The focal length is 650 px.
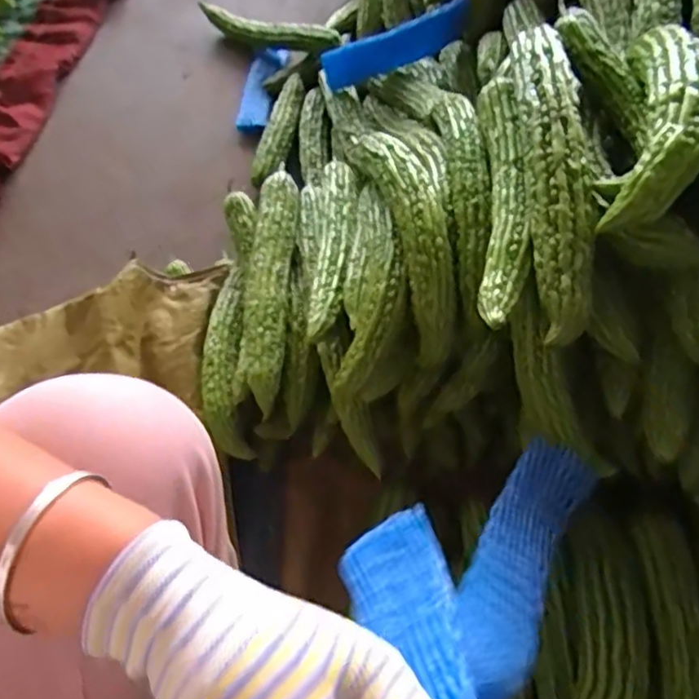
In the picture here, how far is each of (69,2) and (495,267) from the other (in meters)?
1.14

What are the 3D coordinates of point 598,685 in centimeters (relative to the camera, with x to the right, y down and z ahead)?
(19.6, 26.5, 52.3)

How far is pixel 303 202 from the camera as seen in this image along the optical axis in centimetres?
77.8

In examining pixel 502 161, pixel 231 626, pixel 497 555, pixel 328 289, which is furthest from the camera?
pixel 328 289

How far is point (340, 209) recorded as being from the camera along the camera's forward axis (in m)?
0.72

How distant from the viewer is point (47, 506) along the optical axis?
0.24m

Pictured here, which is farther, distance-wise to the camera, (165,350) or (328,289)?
(165,350)

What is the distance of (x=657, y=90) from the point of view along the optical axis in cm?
48.2

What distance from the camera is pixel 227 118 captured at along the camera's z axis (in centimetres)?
104.7

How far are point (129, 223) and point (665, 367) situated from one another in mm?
742

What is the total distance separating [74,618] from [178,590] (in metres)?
0.05

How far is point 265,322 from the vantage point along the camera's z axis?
2.218 feet

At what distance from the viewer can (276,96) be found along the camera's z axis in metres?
1.07

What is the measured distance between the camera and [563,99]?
1.703 ft

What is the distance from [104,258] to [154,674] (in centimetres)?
80.3

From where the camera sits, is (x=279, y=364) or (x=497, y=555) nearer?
(x=497, y=555)

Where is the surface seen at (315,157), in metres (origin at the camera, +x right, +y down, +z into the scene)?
(-0.052, -0.291, 0.975)

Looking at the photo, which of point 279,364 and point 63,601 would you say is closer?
point 63,601

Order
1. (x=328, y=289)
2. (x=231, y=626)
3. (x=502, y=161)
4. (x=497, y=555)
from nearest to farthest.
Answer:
1. (x=231, y=626)
2. (x=497, y=555)
3. (x=502, y=161)
4. (x=328, y=289)

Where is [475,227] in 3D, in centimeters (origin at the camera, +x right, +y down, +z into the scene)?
(10.7, -10.5, 55.7)

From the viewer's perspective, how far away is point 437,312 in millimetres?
556

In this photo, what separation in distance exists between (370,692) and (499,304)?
1.021ft

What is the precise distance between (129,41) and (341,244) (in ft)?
2.57
